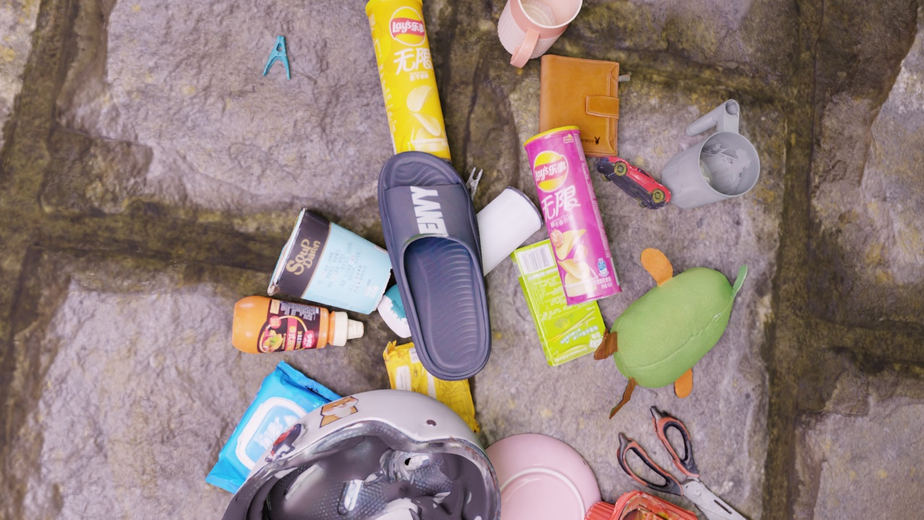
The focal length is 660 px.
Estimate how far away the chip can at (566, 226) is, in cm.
81.3
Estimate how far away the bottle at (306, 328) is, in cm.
77.6
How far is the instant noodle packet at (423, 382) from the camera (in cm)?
80.3
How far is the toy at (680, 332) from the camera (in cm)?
83.5
